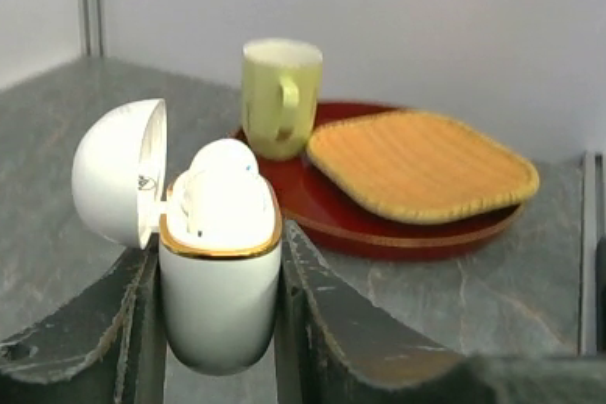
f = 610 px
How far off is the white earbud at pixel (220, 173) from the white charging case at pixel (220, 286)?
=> I get 2.0 centimeters.
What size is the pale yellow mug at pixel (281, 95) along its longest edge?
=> around 13.1 centimeters
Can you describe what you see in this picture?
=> My dark gripper is holding an open white earbud case with a gold rim above a grey surface, and behind it a red tray holds a pale yellow mug and an orange-yellow, rounded diamond-shaped item.
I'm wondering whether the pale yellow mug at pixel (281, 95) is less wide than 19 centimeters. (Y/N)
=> Y
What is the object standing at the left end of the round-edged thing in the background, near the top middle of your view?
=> A pale yellow mug
